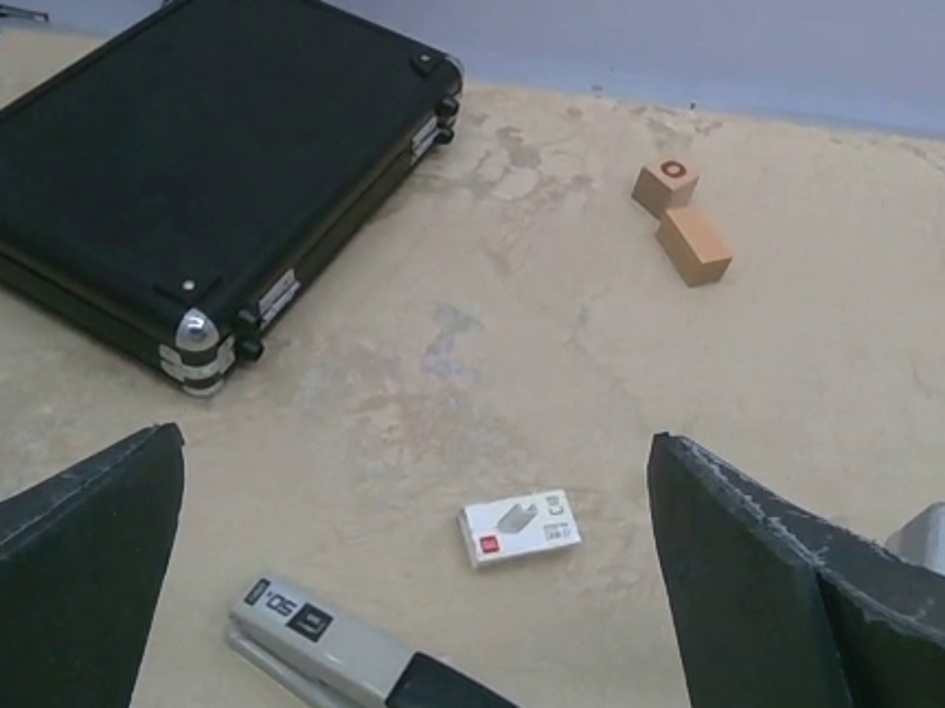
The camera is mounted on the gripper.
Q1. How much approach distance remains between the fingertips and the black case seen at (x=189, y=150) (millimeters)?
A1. about 321 millimeters

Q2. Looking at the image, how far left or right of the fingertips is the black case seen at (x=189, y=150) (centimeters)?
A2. left: 14.9 centimeters

